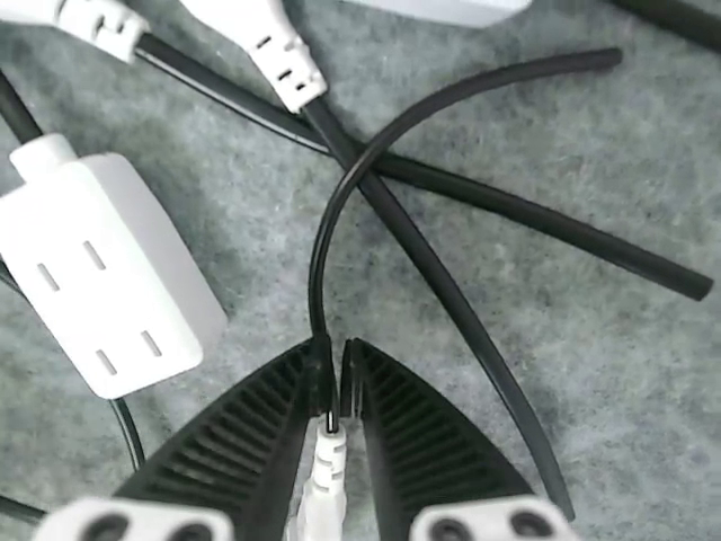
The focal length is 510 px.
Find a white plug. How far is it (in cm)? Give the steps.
Pixel: (94, 250)
Edge pixels: (26, 145), (173, 375)
Size in the image = √((173 − 26)² + (375 − 145)²) = 273 px
Physical size ≈ 5.8 cm
Distance from the camera = focal length × physical size / size in the image = 510 × 5.8 / 273 = 10.8 cm
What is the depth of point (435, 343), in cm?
13.1
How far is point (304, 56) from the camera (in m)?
0.11
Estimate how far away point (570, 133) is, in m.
0.11
